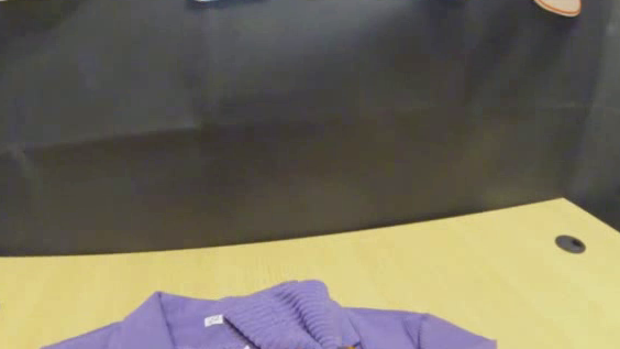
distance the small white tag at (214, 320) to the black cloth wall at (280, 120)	271 mm
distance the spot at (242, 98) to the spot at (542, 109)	444 mm
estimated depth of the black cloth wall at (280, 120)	428 mm
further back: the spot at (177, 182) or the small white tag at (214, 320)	The spot at (177, 182)
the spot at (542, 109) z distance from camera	455 mm
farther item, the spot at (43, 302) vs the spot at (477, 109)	The spot at (477, 109)
